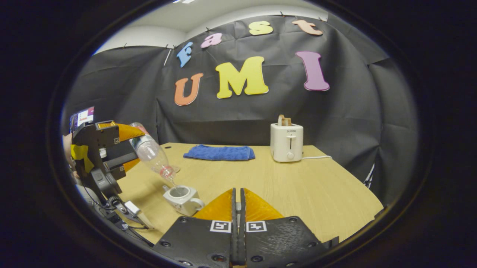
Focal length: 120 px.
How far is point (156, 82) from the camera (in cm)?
111.5
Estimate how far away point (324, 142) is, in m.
0.62
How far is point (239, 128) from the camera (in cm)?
82.4
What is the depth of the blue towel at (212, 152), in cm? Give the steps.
Physical size ~ 35.0 cm
Edges: (188, 151), (254, 154)
Apparent size = sqrt((254 - 188)**2 + (154 - 151)**2) = 66 px
Distance from the camera = focal length * physical size / apparent size = 120 * 35.0 / 66 = 63.6 cm
